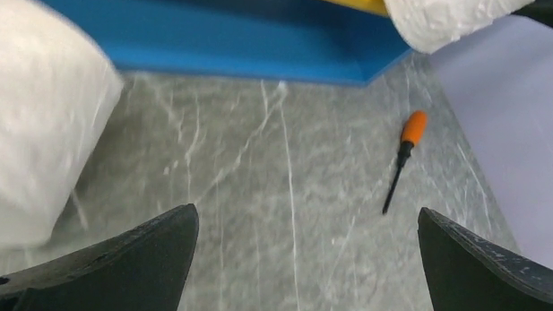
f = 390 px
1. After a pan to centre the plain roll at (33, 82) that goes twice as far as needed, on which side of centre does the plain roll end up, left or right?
right
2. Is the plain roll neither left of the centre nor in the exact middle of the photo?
no
